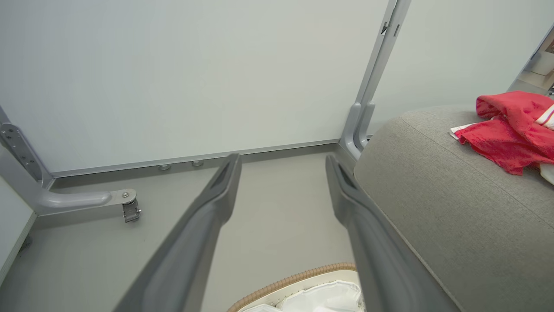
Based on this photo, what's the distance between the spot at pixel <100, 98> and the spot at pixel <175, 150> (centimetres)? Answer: 22.6 centimetres
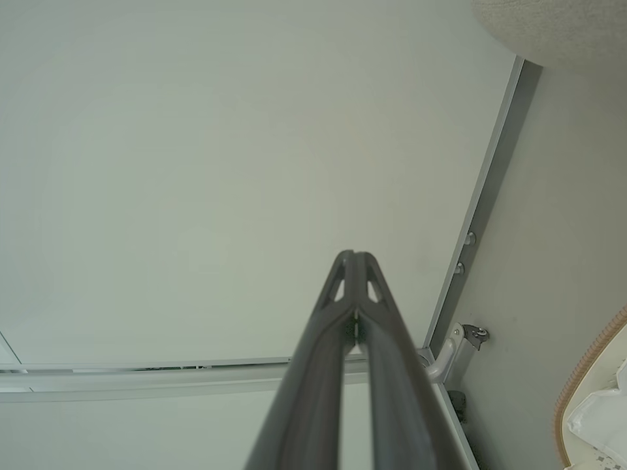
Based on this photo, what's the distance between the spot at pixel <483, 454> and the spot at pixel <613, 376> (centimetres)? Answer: 59.2 centimetres
